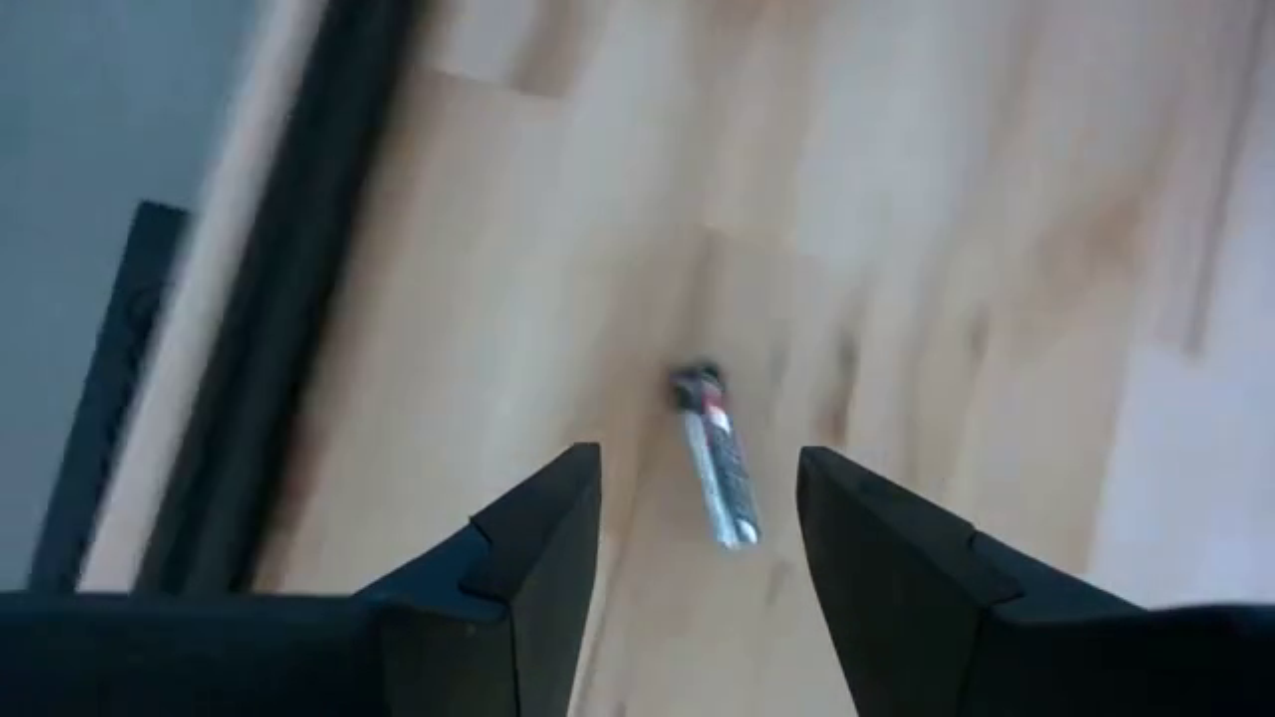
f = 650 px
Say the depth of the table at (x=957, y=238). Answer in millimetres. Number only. 193
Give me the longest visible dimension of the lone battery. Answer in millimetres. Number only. 52
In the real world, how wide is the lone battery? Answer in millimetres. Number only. 14
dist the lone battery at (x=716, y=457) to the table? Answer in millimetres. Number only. 99
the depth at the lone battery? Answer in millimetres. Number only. 181
